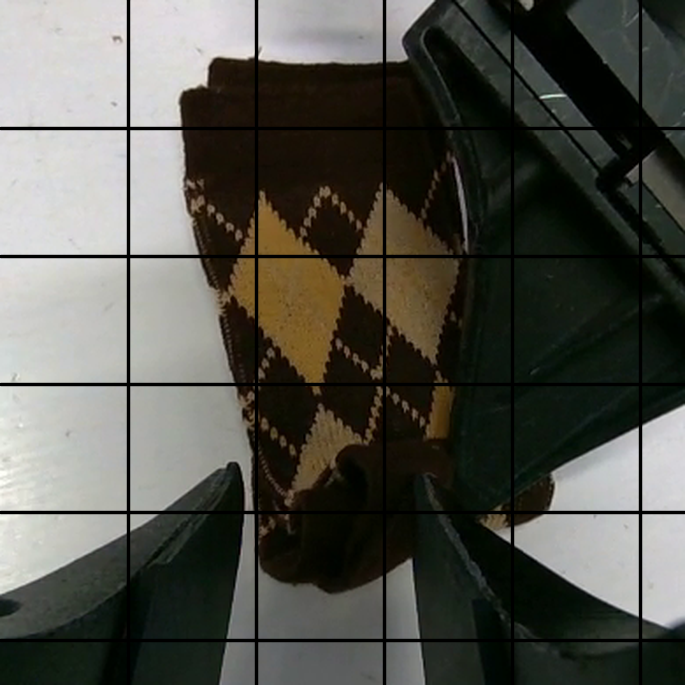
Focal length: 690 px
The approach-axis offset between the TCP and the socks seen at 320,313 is 7 cm.
